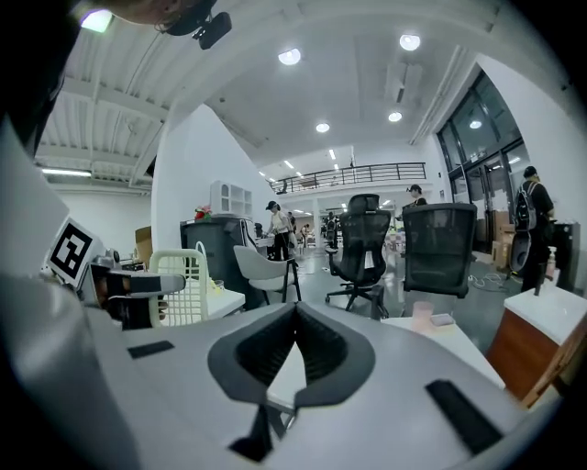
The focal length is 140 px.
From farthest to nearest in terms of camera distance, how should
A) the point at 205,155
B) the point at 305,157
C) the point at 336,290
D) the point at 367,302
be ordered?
the point at 305,157 → the point at 205,155 → the point at 336,290 → the point at 367,302

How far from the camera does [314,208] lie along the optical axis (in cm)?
625.7

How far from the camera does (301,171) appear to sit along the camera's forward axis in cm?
704.8

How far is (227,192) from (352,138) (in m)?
6.093

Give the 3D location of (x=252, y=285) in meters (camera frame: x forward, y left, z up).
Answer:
(1.125, 0.378, -0.428)

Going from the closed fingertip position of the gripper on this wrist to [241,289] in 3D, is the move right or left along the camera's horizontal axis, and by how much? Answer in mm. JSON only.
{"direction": "left", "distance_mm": 533}

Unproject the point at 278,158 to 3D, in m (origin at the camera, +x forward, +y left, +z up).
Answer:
(7.104, 1.012, 4.314)

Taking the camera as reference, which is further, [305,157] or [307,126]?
[305,157]

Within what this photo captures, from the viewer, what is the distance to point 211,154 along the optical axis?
2315 mm

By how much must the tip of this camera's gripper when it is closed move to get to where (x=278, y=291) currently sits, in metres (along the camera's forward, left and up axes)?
(0.957, 0.139, -0.399)

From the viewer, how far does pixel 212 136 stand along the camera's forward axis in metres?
2.287

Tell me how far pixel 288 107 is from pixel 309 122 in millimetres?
1102

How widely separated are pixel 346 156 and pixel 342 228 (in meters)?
6.472

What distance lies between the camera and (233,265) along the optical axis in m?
1.205

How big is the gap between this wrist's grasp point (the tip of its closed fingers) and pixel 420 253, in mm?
1100

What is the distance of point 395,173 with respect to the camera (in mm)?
4949

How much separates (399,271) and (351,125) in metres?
5.915

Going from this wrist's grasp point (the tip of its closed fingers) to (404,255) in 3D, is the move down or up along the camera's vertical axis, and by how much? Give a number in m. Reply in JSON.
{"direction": "down", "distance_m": 0.097}

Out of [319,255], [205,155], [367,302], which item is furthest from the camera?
[319,255]

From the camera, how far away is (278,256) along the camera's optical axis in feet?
10.163

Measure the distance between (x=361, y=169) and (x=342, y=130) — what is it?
193.4 cm

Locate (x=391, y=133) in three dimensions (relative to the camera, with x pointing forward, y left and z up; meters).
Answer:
(4.553, -4.173, 4.496)

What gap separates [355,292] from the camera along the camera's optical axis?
140.2cm

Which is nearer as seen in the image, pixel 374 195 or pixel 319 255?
pixel 374 195

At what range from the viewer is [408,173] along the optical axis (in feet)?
15.405

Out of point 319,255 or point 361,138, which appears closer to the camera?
point 319,255

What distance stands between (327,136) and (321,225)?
4.214 m
